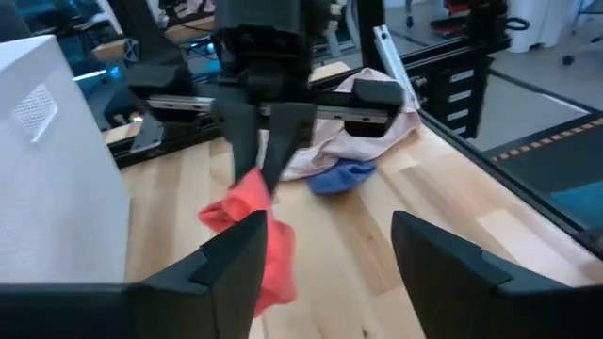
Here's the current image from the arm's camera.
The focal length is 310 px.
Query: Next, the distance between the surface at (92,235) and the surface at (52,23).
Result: 401 cm
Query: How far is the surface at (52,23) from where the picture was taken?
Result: 309 cm
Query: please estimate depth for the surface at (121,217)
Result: 37 cm
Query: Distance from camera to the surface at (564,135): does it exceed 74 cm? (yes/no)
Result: yes
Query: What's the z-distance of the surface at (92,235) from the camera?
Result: 28 cm
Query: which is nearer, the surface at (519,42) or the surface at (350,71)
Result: the surface at (350,71)
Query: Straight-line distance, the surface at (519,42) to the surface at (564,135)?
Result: 118 cm
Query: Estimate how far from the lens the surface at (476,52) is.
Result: 56 cm
